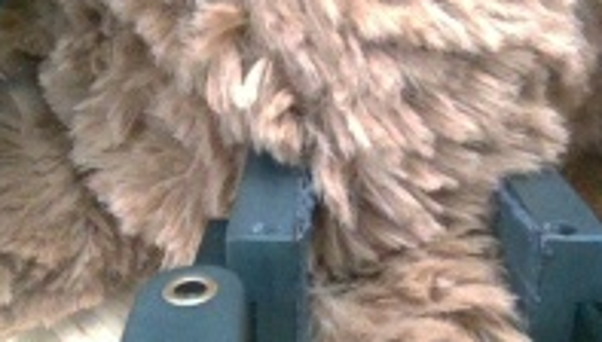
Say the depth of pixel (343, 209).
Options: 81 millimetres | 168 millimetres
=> 81 millimetres
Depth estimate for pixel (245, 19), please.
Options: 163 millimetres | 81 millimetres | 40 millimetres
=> 81 millimetres
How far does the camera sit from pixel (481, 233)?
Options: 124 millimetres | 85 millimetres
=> 85 millimetres
